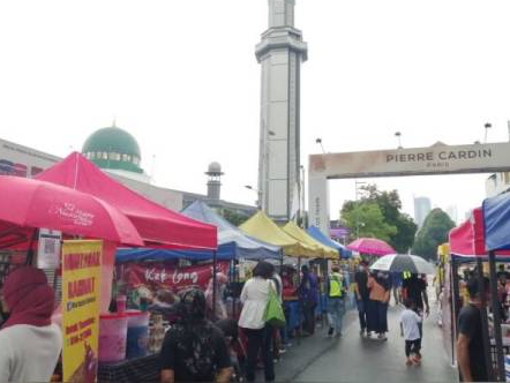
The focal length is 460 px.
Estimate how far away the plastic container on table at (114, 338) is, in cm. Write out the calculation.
Edges: (114, 312), (111, 362)
True size ~ 40.1 cm
Size in pixels = sqrt((114 - 111)**2 + (362 - 312)**2) = 50 px
Depth = focal length * true size / size in pixels = 460 * 40.1 / 50 = 368.9 cm
